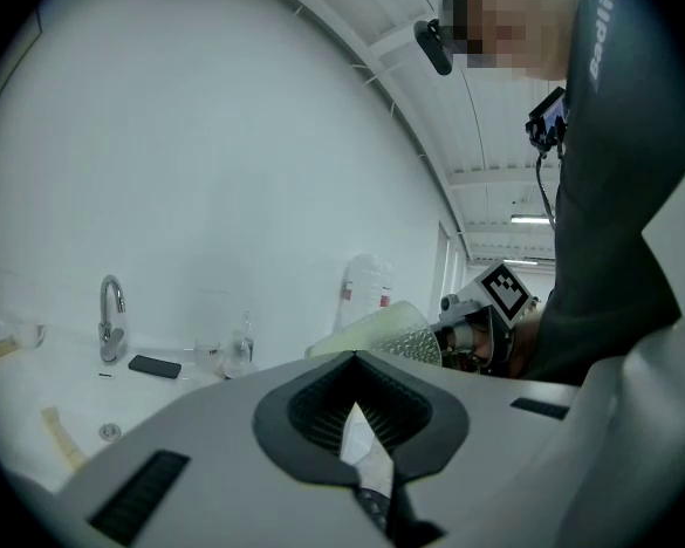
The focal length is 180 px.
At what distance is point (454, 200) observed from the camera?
2.48 m

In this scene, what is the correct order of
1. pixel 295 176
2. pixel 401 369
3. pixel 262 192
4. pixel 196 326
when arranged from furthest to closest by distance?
pixel 295 176
pixel 262 192
pixel 196 326
pixel 401 369

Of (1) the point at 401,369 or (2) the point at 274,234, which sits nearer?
(1) the point at 401,369

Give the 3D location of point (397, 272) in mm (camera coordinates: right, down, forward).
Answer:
(498, -15, 1552)

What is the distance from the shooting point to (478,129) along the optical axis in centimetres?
127.0

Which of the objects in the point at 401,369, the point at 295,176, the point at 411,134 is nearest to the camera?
the point at 401,369

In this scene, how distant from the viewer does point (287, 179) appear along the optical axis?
2.334ft

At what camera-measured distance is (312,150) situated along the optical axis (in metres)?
0.78

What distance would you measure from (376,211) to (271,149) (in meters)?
0.81

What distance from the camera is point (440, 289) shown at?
3.21 metres

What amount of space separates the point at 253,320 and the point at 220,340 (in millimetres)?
148

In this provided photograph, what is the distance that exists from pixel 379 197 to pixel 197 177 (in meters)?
1.14

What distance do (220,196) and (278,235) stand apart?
27.2 centimetres

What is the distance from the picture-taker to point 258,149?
593 mm

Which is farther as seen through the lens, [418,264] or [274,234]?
[418,264]

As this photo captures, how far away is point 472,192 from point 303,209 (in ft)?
9.99

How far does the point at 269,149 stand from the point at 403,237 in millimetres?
1315

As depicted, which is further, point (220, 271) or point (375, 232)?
point (375, 232)

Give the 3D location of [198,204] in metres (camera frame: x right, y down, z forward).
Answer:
(-0.488, -0.230, 0.482)

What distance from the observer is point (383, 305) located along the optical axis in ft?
3.04

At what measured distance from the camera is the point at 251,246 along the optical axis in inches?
25.24

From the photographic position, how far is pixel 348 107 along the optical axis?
91.1cm

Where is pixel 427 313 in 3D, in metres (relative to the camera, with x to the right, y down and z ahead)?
(1.265, 0.594, 2.432)
